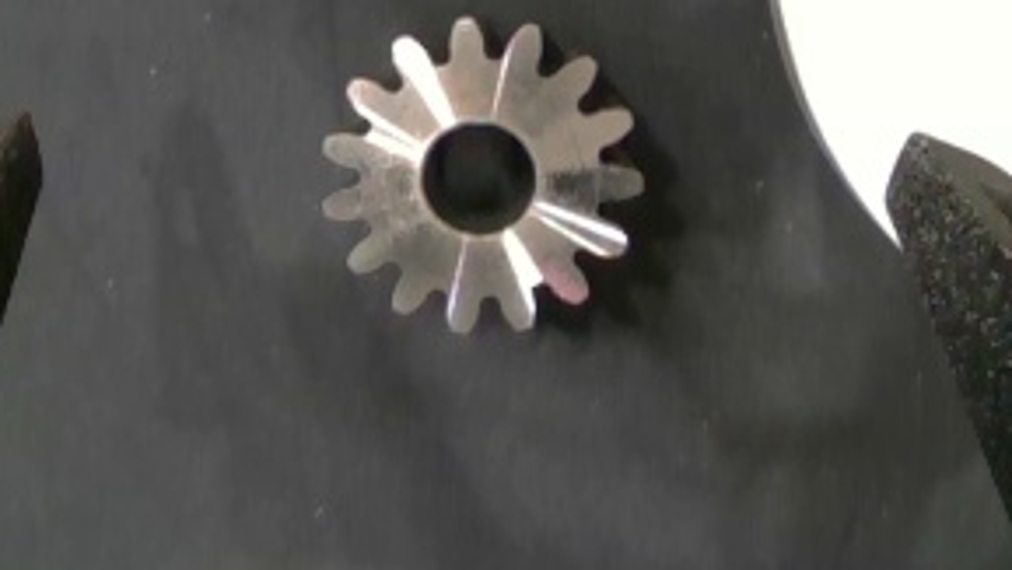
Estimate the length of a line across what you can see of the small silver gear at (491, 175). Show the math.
True span ≈ 4.0 cm
Edges: (353, 169), (644, 183)
Span in the image = √((644 - 353)² + (183 - 169)²) = 291 px
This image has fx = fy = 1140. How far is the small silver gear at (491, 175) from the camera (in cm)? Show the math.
Depth = focal length × true span / span in the image = 1140 × 4.0 / 291 = 15.7 cm
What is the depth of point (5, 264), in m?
0.114
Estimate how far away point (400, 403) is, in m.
0.183
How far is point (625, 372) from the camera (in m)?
0.177
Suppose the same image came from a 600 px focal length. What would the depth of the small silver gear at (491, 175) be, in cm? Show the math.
Depth = focal length × true span / span in the image = 600 × 4.0 / 291 = 8.2 cm
